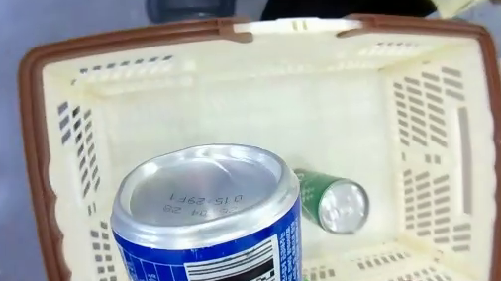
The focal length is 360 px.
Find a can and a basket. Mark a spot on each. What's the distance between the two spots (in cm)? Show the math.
Can: at (206, 215), depth ~ 8.6 cm
Basket: at (387, 103), depth ~ 42.2 cm
Offset in the image plane ~ 26.4 cm
Depth offset = 42.2 - 8.6 = 33.6 cm
Distance = sqrt(offset in the image plane**2 + depth offset**2) = sqrt(26.4**2 + 33.6**2) = 42.7 cm
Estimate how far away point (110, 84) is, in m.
0.346
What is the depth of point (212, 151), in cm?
11.1
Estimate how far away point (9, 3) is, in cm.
89.5
